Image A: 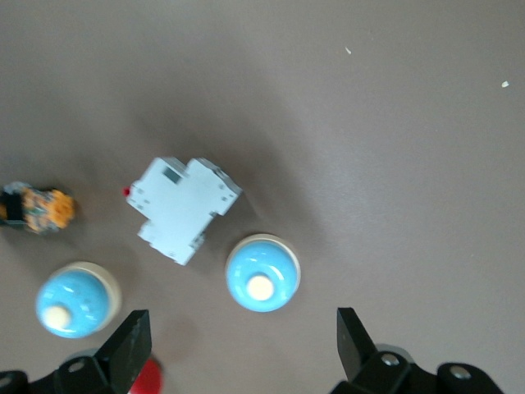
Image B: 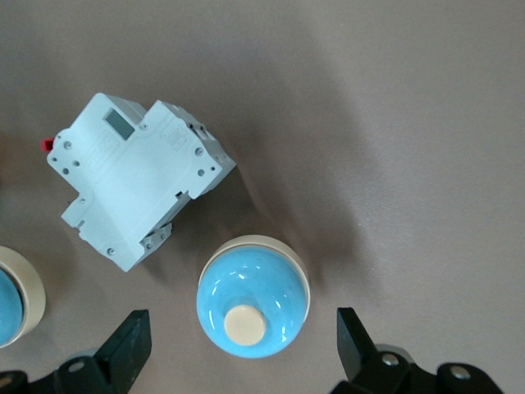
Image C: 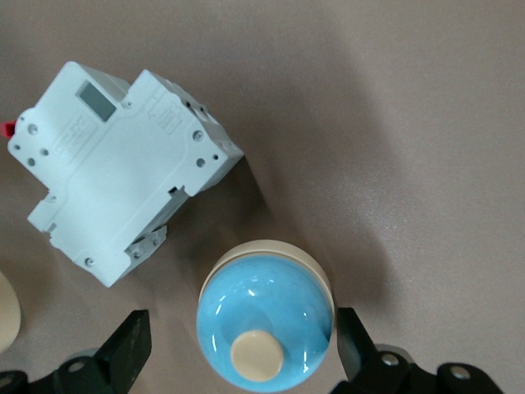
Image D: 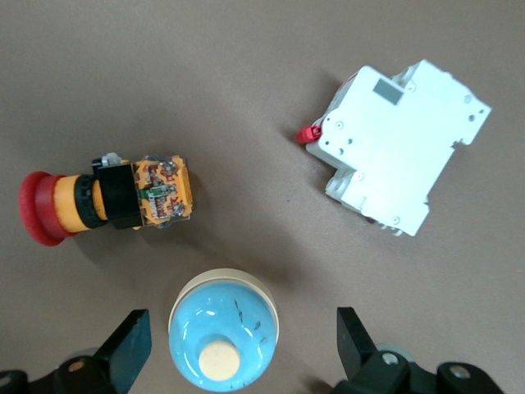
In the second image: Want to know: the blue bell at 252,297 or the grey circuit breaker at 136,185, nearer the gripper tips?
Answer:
the blue bell
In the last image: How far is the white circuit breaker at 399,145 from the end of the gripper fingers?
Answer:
~11 cm
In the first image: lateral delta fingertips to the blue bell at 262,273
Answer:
1 cm right
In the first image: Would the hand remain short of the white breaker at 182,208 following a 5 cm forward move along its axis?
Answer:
yes
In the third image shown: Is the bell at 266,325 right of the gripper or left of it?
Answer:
right
